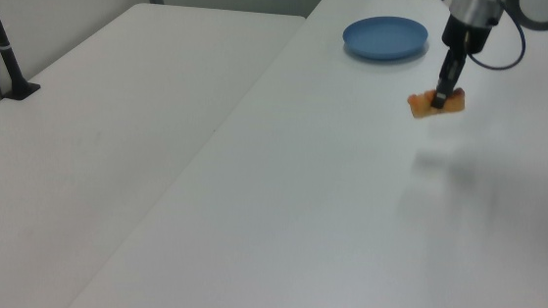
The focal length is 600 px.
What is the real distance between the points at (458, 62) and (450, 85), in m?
0.043
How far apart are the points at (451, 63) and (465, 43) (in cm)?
4.1
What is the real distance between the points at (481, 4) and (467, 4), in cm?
2.4
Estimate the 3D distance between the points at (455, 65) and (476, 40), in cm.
5.5
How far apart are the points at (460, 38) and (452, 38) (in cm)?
1.4
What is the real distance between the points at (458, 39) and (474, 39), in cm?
2.7
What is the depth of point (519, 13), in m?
0.876
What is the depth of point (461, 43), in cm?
102.2
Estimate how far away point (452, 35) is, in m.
1.026
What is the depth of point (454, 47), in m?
1.031
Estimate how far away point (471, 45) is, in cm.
102.1
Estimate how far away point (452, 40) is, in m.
1.029
